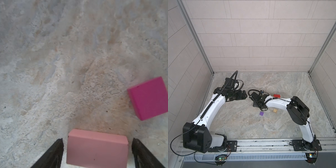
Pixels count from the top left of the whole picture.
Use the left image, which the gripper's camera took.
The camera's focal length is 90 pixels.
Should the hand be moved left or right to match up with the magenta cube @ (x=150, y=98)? Right, no doubt.
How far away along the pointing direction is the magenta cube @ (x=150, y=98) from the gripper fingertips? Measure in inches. Still 0.4 in.
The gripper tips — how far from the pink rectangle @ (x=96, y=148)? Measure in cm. 0.3 cm from the fingertips.
